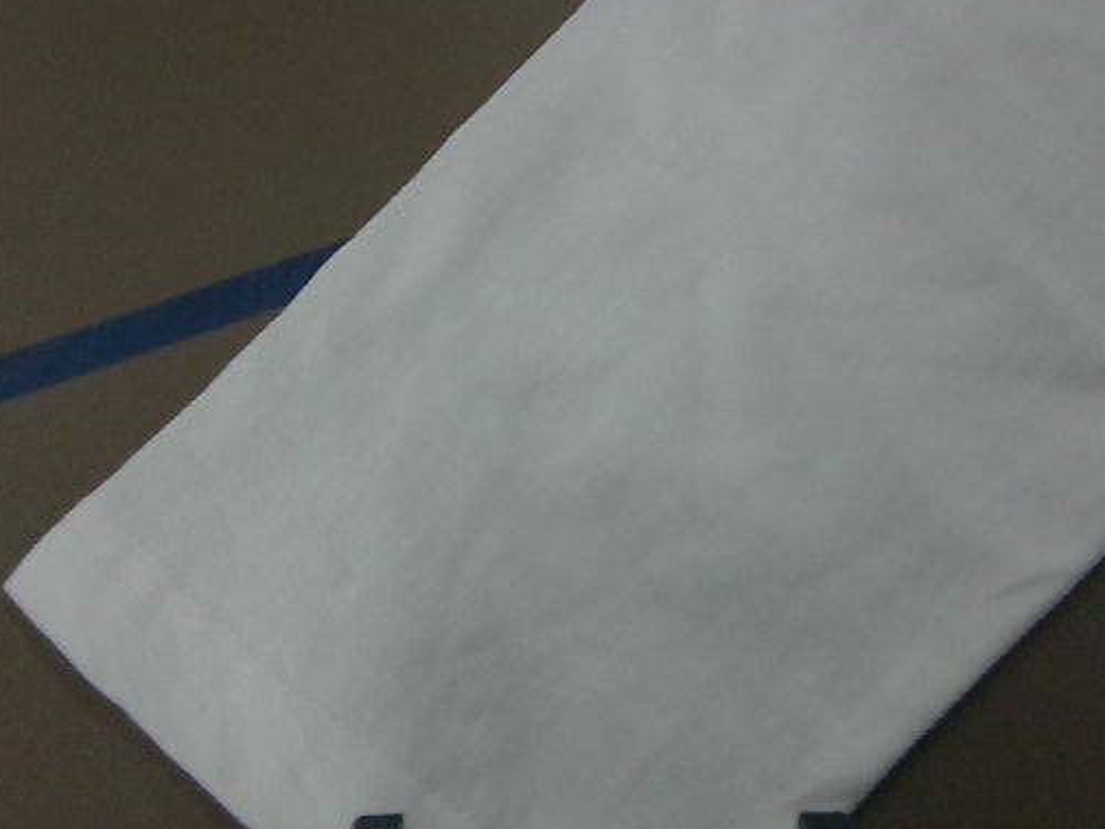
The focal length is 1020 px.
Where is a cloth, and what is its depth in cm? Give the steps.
Position in the image: (786, 337)
Edge pixels: (506, 85), (1043, 612)
Size in pixels = sqrt((1043 - 506)**2 + (612 - 85)**2) = 752 px
Physical size ~ 14.4 cm
Distance = focal length * physical size / size in pixels = 1020 * 14.4 / 752 = 19.5 cm
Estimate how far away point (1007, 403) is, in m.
0.187
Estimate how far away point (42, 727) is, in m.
0.172
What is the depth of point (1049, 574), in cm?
17.4
